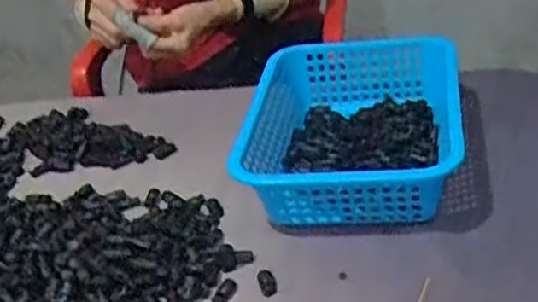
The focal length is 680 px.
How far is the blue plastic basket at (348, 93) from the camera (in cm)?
73.4
